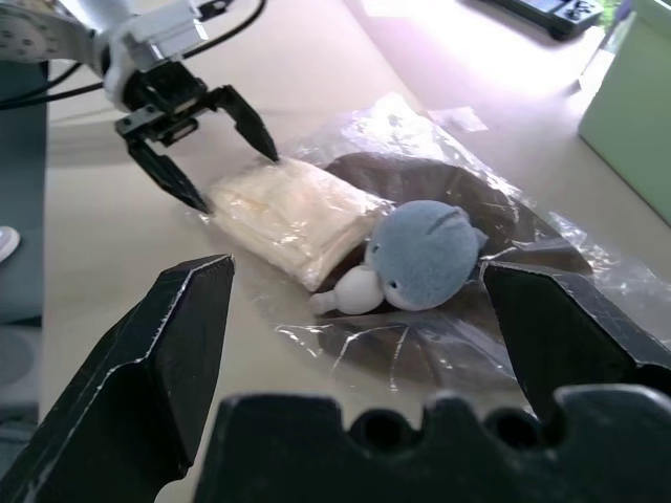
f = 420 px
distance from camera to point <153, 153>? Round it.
Approximately 28 centimeters
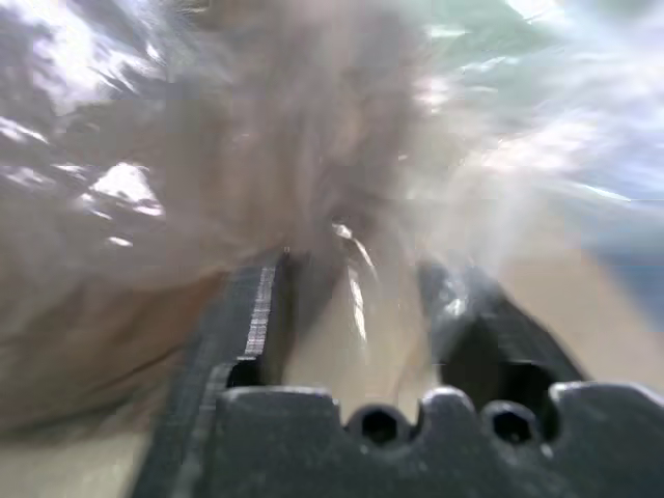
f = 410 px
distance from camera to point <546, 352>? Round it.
Approximately 7 centimeters
